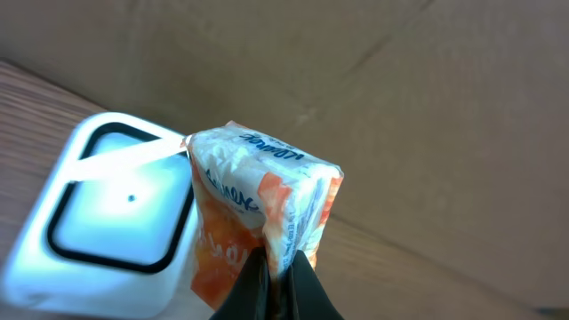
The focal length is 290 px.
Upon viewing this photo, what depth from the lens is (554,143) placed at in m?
0.22

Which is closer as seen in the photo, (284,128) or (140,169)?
(140,169)

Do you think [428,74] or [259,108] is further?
[259,108]

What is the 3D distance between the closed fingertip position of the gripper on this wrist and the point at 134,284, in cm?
12.5

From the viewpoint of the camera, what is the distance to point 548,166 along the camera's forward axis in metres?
0.24

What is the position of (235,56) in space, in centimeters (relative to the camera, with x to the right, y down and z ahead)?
(-3.4, -7.5, 20.9)

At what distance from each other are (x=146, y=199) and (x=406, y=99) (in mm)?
192

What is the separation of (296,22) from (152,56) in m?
0.12

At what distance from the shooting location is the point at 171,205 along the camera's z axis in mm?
186

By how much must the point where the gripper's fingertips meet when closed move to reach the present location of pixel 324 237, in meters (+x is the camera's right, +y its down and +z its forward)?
(0.050, 0.059, 0.247)

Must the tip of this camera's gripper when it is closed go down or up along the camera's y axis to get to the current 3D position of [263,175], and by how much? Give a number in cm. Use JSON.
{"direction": "up", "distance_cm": 3.0}

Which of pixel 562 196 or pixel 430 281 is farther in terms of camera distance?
pixel 430 281

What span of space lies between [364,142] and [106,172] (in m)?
0.20

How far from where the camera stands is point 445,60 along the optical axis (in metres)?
0.18

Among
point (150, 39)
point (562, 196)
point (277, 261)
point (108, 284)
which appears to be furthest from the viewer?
point (562, 196)

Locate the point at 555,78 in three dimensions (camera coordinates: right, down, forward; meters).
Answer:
(0.169, -0.050, 0.177)

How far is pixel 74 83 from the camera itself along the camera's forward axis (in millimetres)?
264

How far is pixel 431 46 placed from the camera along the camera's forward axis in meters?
0.18

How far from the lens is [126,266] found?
17.1cm

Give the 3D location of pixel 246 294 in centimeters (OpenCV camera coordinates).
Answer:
(-0.8, 3.0, 6.4)

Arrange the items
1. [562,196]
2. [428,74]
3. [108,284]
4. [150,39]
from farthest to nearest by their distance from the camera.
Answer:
[562,196], [150,39], [428,74], [108,284]

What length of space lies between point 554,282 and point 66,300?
609 millimetres

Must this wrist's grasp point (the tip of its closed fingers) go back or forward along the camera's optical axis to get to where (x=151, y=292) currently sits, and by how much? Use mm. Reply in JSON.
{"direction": "forward", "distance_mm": 82}

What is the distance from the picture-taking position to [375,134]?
0.810 feet

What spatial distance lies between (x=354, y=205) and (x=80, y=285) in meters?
0.28

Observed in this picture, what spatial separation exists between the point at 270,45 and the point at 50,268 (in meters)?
0.18

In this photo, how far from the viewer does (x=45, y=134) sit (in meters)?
0.23
